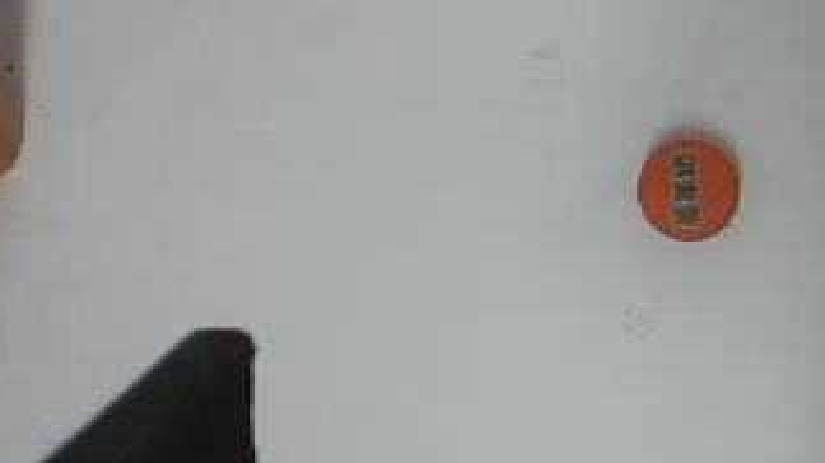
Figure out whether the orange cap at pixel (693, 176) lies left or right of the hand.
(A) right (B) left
A
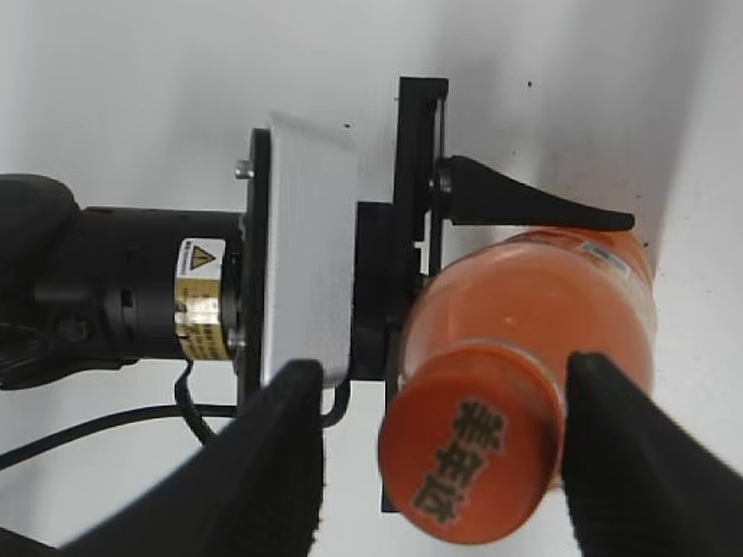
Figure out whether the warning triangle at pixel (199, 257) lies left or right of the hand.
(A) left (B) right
A
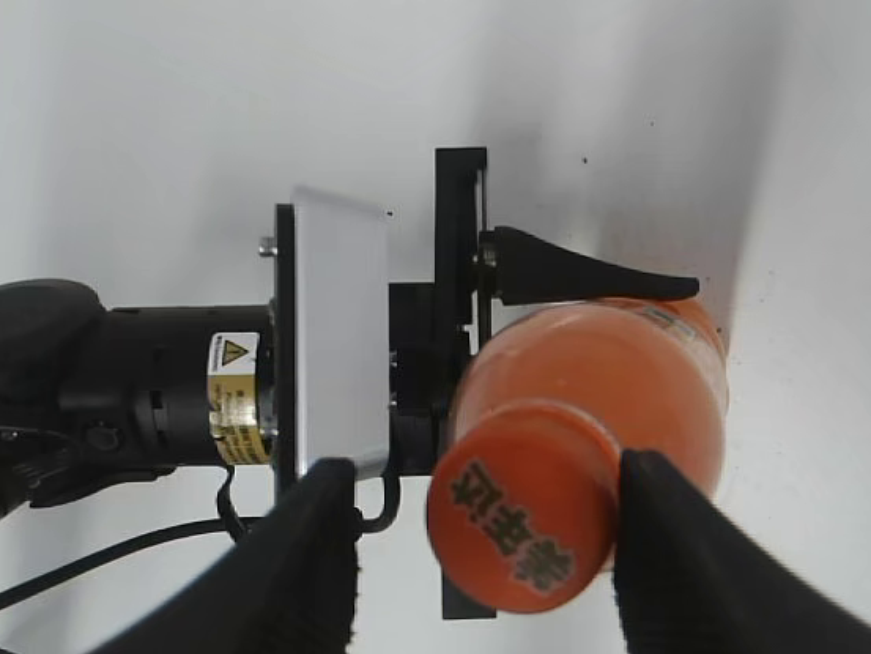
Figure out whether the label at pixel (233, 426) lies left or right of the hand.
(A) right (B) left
B
